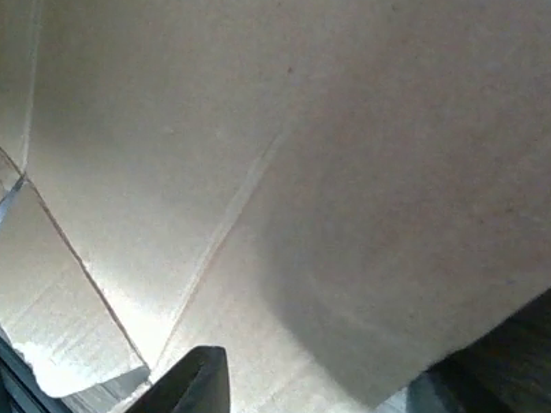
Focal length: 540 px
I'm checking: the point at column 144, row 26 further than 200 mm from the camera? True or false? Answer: False.
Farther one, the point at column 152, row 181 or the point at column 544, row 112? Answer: The point at column 152, row 181.
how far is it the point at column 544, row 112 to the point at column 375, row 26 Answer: About 28 mm.
